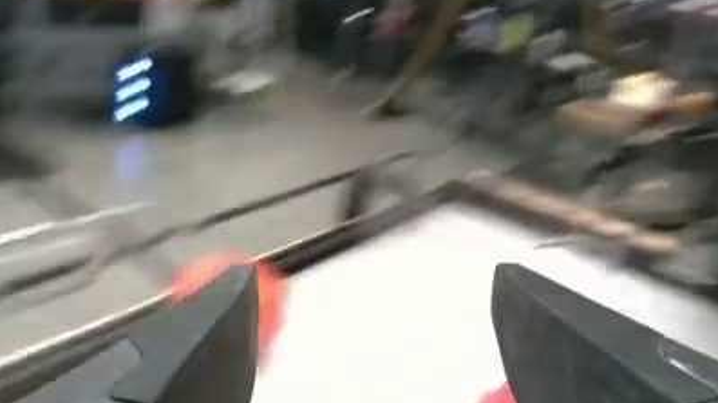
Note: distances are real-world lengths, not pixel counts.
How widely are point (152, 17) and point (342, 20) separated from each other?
1909 mm

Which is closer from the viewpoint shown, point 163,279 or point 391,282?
point 391,282

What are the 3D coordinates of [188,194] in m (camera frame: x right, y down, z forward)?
(-0.808, -0.034, 2.728)

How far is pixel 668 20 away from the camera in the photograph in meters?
4.016

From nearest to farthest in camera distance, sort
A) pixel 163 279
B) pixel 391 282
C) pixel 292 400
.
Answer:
pixel 292 400, pixel 391 282, pixel 163 279

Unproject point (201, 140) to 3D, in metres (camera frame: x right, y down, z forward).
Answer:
(-0.962, -0.374, 3.508)

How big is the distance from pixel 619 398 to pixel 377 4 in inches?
198.43

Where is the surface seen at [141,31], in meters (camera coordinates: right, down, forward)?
(-1.298, -1.014, 3.393)

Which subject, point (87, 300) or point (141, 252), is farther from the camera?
point (141, 252)

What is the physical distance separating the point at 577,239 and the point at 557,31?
12.903ft

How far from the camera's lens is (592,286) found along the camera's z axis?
673mm

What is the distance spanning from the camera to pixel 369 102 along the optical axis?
16.633ft

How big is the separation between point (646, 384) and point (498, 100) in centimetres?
477.1

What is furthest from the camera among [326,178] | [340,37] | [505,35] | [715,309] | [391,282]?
[340,37]

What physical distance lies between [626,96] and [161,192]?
6.548 ft

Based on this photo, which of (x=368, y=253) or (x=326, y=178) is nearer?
(x=368, y=253)

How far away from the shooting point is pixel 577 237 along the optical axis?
0.792 meters

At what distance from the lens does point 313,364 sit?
1.454 ft

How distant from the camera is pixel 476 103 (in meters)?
4.713

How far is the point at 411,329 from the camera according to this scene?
51.7 cm

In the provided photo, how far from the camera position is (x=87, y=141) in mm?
3104

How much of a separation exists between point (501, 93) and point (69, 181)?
3252 mm

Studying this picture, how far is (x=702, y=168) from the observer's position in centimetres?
55.5
